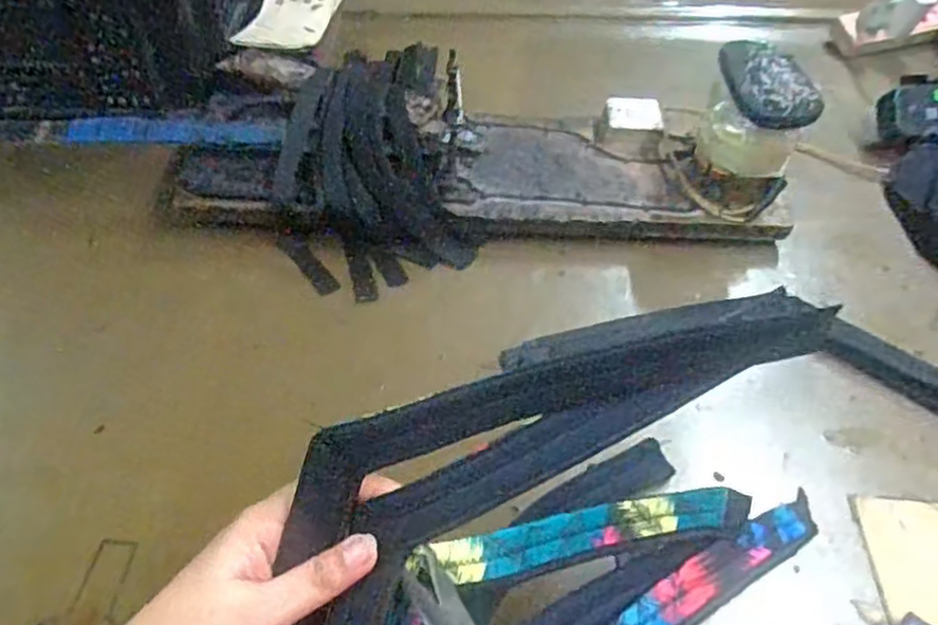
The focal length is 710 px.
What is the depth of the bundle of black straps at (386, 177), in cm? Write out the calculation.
Edge pixels: (318, 71), (398, 286)
Real size ≈ 19.4 cm
Size in the image = sqrt((398 - 318)^2 + (286 - 71)^2) = 229 px
Depth = focal length * real size / size in the image = 710 * 19.4 / 229 = 60.1 cm
